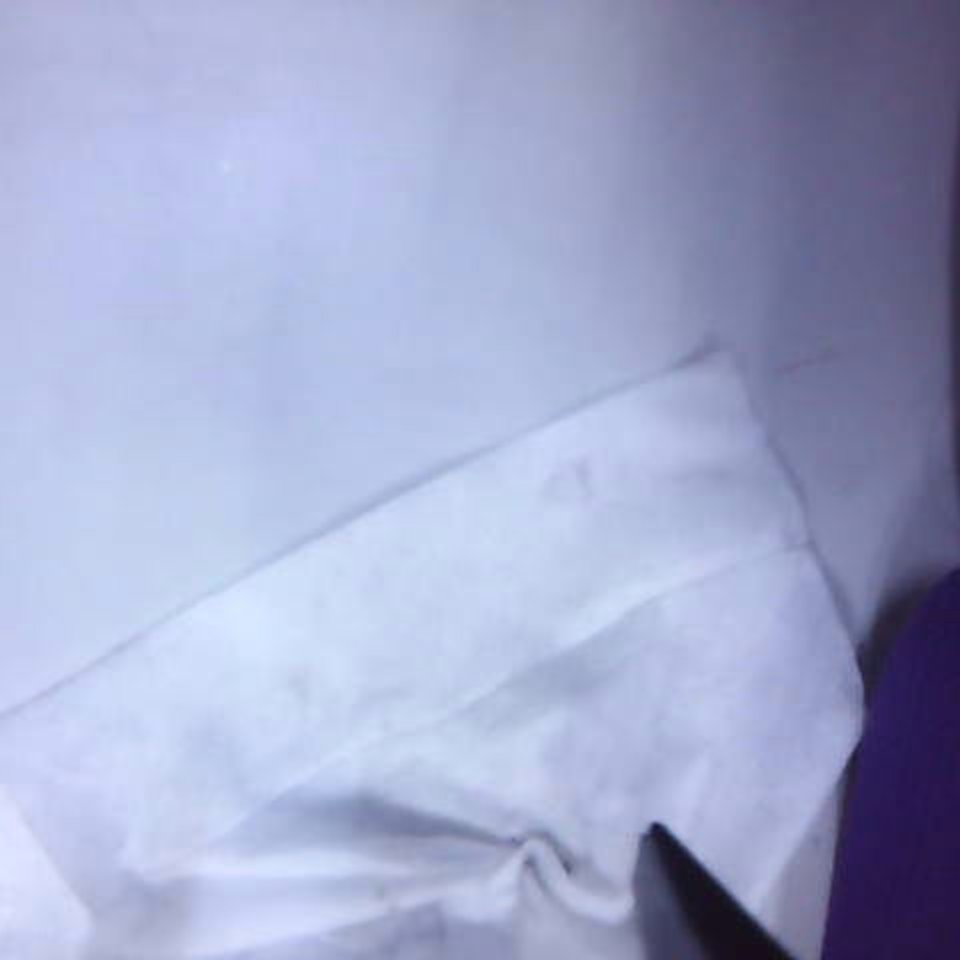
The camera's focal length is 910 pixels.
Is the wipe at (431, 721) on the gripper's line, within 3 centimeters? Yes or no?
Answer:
No
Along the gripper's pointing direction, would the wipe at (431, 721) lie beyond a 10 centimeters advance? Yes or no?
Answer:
No
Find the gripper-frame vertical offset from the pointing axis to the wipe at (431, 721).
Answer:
Down by 5.0 centimeters
